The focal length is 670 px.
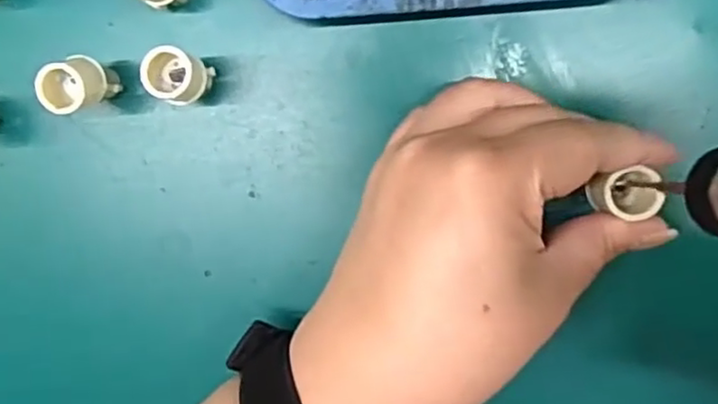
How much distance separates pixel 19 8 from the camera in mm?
268

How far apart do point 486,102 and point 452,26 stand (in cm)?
3.9

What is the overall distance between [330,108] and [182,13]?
0.074 m

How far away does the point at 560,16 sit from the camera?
265 mm

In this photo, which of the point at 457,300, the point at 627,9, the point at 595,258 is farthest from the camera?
the point at 627,9

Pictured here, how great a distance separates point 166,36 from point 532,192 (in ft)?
0.530

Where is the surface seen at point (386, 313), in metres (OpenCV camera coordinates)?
(0.008, 0.034, 0.211)

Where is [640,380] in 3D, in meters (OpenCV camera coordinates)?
(0.110, 0.069, 0.282)

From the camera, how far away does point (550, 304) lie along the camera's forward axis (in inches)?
8.79

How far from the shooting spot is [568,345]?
0.287 m

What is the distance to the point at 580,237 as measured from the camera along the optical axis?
23.4 cm

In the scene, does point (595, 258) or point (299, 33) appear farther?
point (299, 33)

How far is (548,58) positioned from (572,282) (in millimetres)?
90

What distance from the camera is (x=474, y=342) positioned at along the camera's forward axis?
0.208 meters

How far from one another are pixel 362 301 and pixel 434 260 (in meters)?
0.031

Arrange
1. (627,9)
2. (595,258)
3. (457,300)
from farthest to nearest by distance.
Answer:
1. (627,9)
2. (595,258)
3. (457,300)

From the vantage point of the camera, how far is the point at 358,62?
26.9 cm

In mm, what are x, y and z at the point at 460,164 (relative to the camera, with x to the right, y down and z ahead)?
(29, -11, 202)

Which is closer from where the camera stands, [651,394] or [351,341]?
[351,341]

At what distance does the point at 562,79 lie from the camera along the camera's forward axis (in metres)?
0.269

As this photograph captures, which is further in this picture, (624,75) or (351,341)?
(624,75)

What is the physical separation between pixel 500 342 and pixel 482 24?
0.123m

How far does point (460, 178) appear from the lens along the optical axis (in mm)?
201
